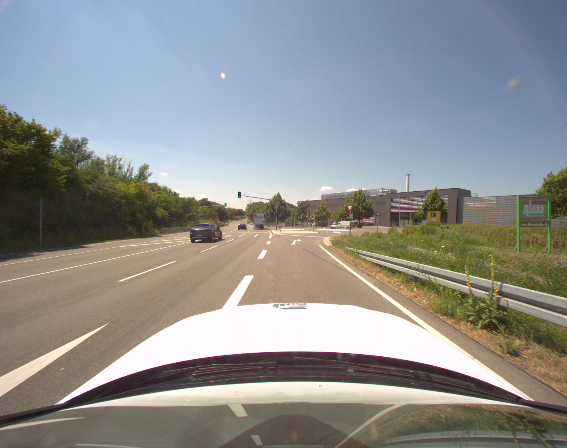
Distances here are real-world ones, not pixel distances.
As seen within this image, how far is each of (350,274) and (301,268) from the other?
1634 millimetres

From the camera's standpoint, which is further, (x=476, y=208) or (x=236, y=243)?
(x=476, y=208)

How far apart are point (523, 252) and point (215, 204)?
5612cm

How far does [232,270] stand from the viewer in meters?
6.88

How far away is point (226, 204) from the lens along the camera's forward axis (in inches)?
2257

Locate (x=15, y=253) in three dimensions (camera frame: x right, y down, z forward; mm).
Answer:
(-15816, 1757, 12347)

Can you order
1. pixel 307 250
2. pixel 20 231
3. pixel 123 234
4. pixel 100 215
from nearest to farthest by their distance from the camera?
pixel 307 250 → pixel 20 231 → pixel 100 215 → pixel 123 234

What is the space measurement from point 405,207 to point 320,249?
227 feet

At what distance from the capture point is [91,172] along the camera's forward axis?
23.3 meters

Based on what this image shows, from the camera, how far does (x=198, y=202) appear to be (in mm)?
55694

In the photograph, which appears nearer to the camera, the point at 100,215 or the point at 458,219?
the point at 100,215

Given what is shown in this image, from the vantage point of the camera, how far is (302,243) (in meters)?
15.5

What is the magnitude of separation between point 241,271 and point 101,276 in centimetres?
408

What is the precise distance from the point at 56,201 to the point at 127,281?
1963 centimetres

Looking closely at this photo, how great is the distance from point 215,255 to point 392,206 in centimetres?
7481

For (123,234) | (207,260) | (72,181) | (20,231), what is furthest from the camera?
(123,234)

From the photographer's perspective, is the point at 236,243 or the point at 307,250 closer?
the point at 307,250

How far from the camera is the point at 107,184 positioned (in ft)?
76.6

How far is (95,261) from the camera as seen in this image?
357 inches

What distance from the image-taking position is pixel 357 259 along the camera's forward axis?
26.9ft

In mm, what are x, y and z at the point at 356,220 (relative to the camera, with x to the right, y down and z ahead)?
(18069, -636, 55627)

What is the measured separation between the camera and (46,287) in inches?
205

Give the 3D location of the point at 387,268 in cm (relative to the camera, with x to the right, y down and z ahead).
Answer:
(302, 138, 642)
